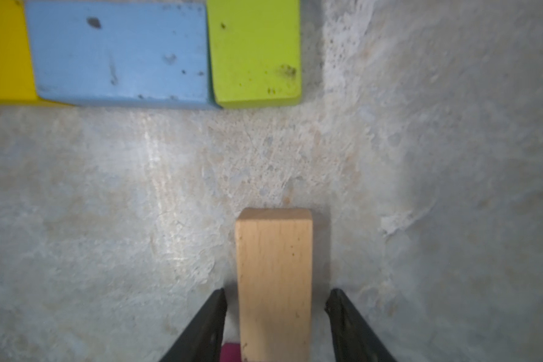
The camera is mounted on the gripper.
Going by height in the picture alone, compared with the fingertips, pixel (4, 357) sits lower.
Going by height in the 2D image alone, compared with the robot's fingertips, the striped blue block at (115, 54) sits higher.
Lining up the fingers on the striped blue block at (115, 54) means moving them 2.3 inches to the left and 3.7 inches up.
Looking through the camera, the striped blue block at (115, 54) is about 2.8 inches away.
